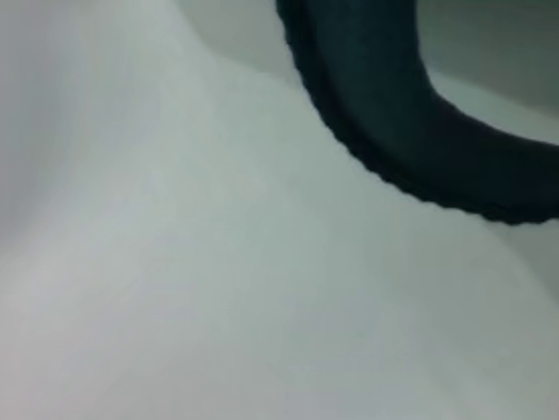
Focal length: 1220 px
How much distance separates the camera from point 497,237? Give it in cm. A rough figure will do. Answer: 25 centimeters
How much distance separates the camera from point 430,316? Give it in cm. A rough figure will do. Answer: 25 centimeters
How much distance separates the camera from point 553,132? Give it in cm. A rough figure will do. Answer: 25 centimeters
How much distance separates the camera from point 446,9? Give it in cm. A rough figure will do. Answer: 26 centimeters
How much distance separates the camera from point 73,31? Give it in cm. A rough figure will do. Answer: 30 centimeters
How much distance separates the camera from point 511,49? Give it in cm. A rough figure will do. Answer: 25 centimeters
